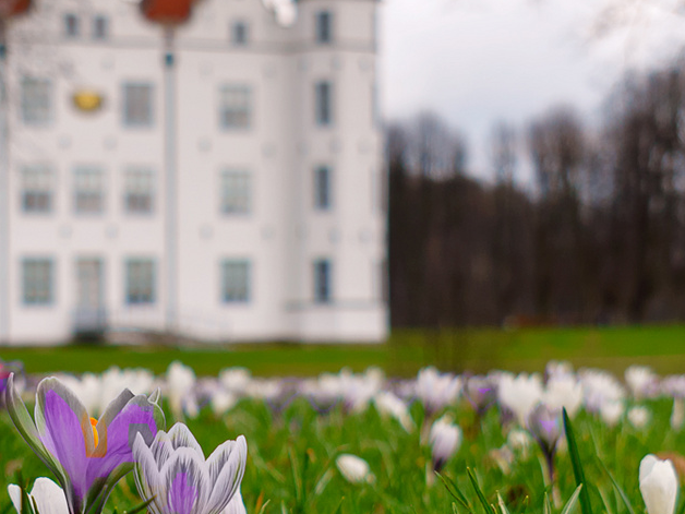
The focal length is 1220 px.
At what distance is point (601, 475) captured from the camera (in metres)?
2.55

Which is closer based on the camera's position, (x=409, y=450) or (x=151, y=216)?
(x=409, y=450)

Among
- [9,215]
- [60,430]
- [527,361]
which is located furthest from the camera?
[9,215]

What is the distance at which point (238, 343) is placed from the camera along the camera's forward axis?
119 ft

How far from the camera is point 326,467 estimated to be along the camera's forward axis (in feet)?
8.69

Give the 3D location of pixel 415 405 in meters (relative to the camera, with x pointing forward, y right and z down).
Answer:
(3.53, 0.21, 0.43)

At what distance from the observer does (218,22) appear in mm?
37163

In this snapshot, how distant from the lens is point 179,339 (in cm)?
3444

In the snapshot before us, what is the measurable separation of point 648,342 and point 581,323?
18701 mm

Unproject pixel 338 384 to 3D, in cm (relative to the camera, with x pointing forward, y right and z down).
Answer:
(410, -2, 43)

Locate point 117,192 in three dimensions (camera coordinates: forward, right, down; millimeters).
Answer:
(36122, -6675, -1881)

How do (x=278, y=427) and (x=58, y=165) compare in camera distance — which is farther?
(x=58, y=165)

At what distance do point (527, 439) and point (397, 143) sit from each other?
6005 centimetres

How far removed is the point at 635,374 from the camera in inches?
184

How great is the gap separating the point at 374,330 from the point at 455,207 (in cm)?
2445

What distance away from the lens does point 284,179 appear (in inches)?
1454

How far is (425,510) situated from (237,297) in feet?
114

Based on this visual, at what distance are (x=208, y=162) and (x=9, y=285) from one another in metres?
6.88

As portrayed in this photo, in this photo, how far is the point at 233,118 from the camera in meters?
37.0

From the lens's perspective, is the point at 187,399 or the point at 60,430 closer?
the point at 60,430

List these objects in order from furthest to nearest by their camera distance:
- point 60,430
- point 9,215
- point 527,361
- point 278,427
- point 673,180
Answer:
point 673,180
point 9,215
point 527,361
point 278,427
point 60,430

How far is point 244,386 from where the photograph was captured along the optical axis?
182 inches

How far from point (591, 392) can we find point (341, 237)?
107ft
